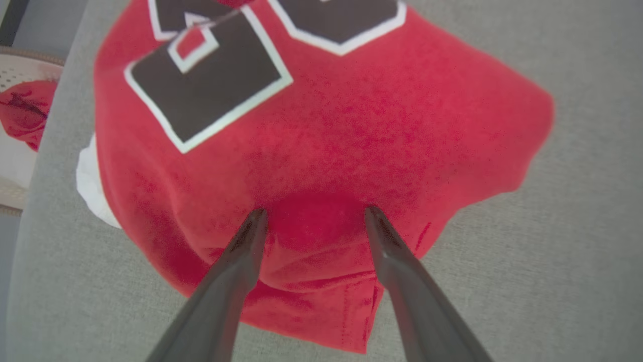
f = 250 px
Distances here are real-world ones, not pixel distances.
[request] Kindly provide the distance between point (x=71, y=143) and point (x=560, y=183). Tell me briefly.
[reply] Just about 363 mm.
[request] Kindly provide the distance between point (x=50, y=124) and point (x=137, y=342). Tell me briefly.
[reply] Just about 167 mm.
[request] Kindly provide the distance between point (x=568, y=113) and point (x=507, y=231). Tell me briefly.
[reply] Just about 115 mm.
